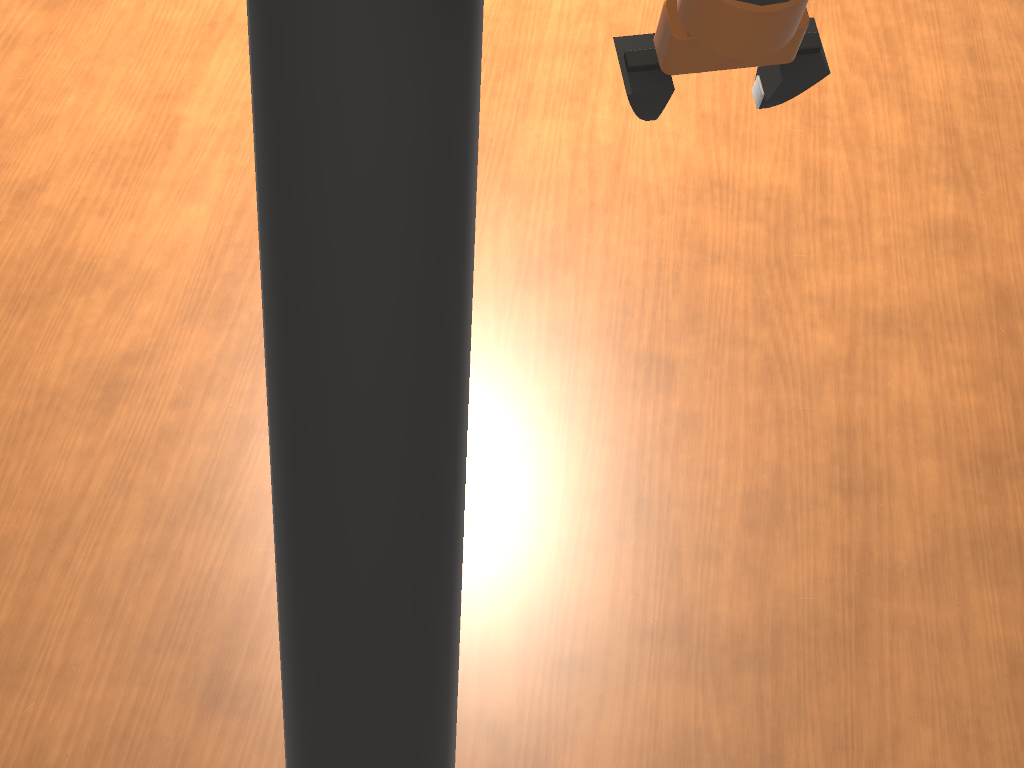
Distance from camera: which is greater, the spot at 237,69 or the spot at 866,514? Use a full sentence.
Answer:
Of the spot at 237,69 and the spot at 866,514, the more distant from the viewpoint is the spot at 237,69.
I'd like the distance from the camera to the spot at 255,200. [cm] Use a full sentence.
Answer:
As far as I can tell, the spot at 255,200 is 142.1 cm from the camera.
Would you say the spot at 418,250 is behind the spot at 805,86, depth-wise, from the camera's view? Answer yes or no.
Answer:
no
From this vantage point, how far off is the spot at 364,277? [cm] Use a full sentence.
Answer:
As far as I can tell, the spot at 364,277 is 44.5 cm from the camera.
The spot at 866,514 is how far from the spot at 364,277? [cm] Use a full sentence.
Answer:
Measured point to point, the spot at 364,277 and the spot at 866,514 are 77.5 cm apart.
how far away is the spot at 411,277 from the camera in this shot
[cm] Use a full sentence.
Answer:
From where the picture was taken, the spot at 411,277 is about 44.9 cm away.
